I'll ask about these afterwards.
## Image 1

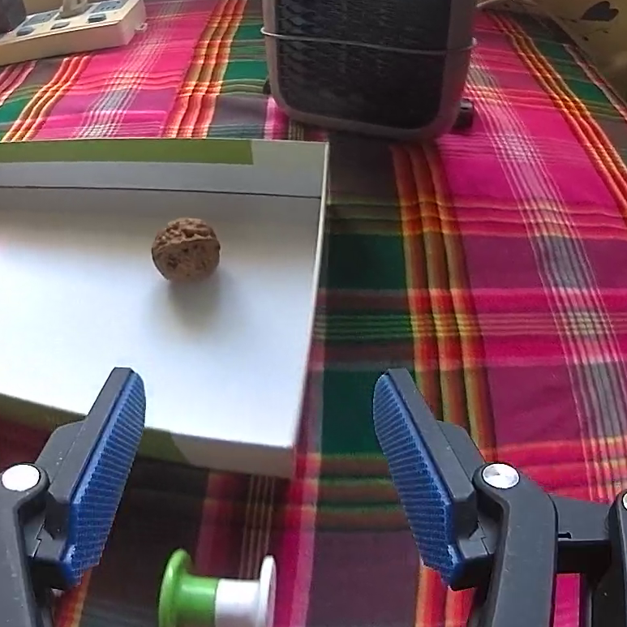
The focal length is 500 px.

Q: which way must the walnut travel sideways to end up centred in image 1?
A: right
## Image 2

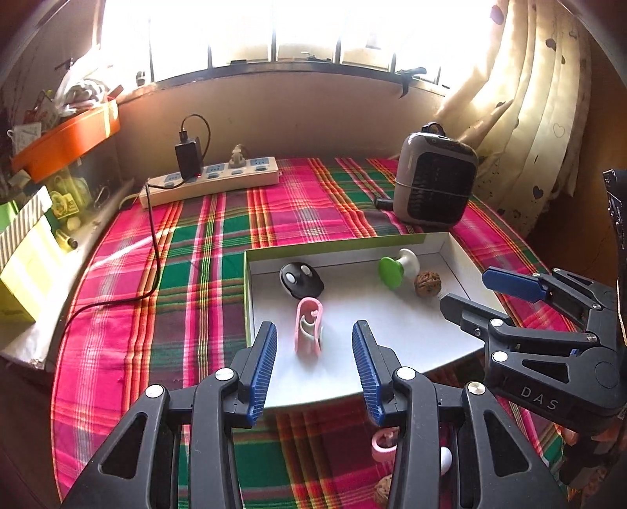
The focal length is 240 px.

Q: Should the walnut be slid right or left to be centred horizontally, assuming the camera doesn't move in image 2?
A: left
